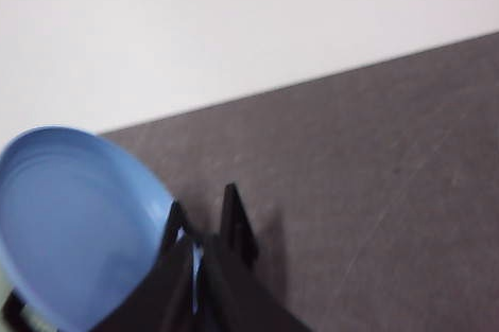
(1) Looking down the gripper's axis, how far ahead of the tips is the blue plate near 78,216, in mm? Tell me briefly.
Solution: 237 millimeters ahead.
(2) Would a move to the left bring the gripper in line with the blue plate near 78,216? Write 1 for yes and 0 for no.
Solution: 1
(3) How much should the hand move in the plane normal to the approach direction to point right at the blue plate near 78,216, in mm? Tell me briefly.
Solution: Go 97 millimeters to the left and 132 millimeters down.
